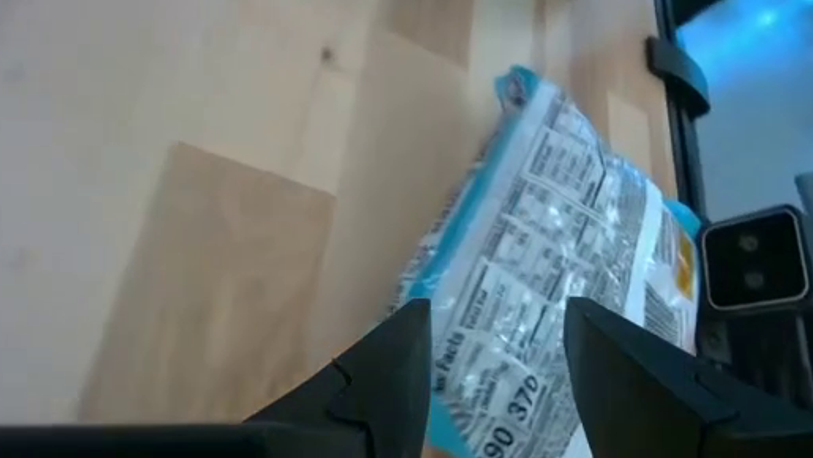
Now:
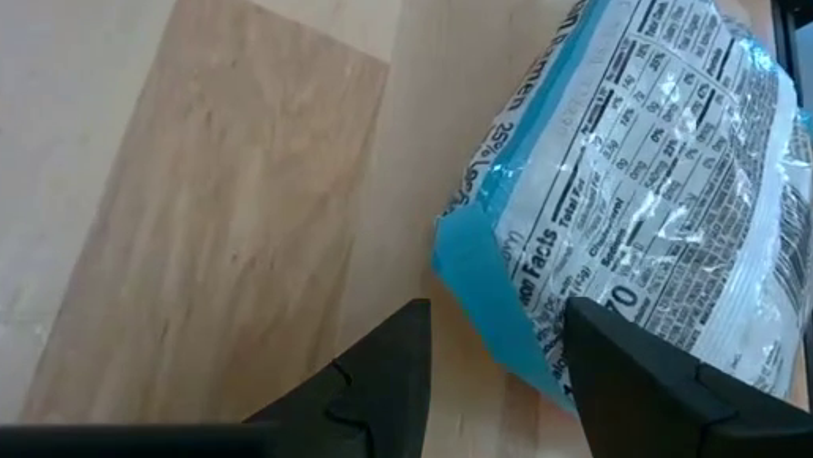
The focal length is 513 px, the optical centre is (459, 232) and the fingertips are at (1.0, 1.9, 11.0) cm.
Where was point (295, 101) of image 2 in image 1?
[259, 236]
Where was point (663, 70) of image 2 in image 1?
[549, 203]
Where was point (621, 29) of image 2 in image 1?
[516, 170]
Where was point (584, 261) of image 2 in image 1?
[501, 356]
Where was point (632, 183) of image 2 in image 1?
[530, 292]
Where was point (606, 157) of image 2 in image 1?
[508, 271]
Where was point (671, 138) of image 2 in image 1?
[558, 254]
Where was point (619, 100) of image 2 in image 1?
[514, 227]
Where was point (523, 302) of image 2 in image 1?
[439, 392]
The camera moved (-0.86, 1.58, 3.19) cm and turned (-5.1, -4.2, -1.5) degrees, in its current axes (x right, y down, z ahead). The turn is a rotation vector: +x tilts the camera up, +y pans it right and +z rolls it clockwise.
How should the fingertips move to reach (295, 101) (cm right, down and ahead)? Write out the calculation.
In image 1: (259, 236)
Lens distortion: small
With the camera's turn undone = (259, 236) rotated by (5.1, 4.2, 1.5) degrees = (301, 186)
Disparity in y = 186 − 101 = 85 px
Pixels from centre = 186 − 232 = -46 px
Depth = (focal length × move down − pixels from centre × move ahead) / disparity = (513 × 1.58 − (-46) × 3.19) / 85 = (810.54 − (-146.74)) / 85 = 957.28 / 85 = 11.3 cm
Right of the camera = (x − centre x) × depth / focal length = (295 − 459) × 11.3 / 513 = -3.6 cm
Down from the camera = (y − centre y) × depth / focal length = (101 − 232) × 11.3 / 513 = -2.9 cm
Offset = (right, down, depth) − fingertips = (-3.6, -2.9, 11.3) − (1.0, 1.9, 11.0) = (-4.6, -4.8, 0.3) cm
Between the fingers? no
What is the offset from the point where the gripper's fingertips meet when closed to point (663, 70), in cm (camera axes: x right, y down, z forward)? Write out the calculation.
In image 1: (549, 203)
Lens distortion: small
With the camera's turn undone = (549, 203) rotated by (5.1, 4.2, 1.5) degrees = (591, 159)
Disparity in y = 159 − 70 = 89 px
Pixels from centre = 159 − 232 = -73 px
Depth = (focal length × move down − pixels from centre × move ahead) / disparity = (513 × 1.58 − (-73) × 3.19) / 89 = (810.54 − (-232.87)) / 89 = 1043.41 / 89 = 11.7 cm
Right of the camera = (x − centre x) × depth / focal length = (663 − 459) × 11.7 / 513 = 4.7 cm
Down from the camera = (y − centre y) × depth / focal length = (70 − 232) × 11.7 / 513 = -3.7 cm
Offset = (right, down, depth) − fingertips = (4.7, -3.7, 11.7) − (1.0, 1.9, 11.0) = (3.7, -5.6, 0.7) cm
Between the fingers? no
